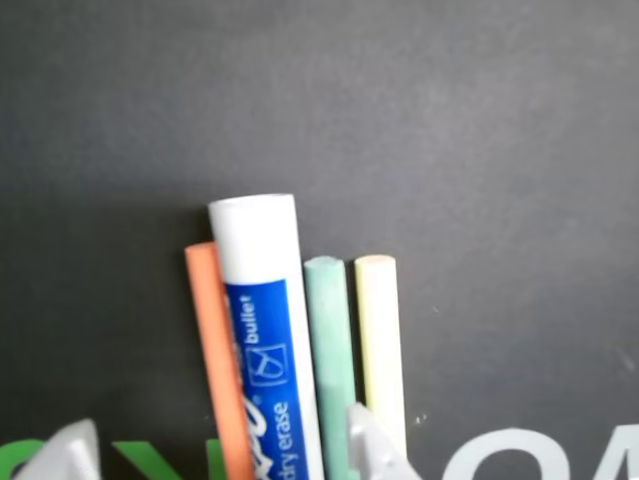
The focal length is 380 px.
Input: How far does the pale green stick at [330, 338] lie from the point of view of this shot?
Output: 3.5 inches
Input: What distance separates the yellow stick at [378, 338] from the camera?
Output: 3.5 inches
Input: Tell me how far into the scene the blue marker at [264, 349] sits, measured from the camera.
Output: 3.2 inches
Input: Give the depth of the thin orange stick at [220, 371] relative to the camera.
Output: 3.6 inches
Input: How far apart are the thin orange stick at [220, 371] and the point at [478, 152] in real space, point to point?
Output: 3.1 inches
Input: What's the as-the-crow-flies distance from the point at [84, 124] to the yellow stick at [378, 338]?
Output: 3.2 inches
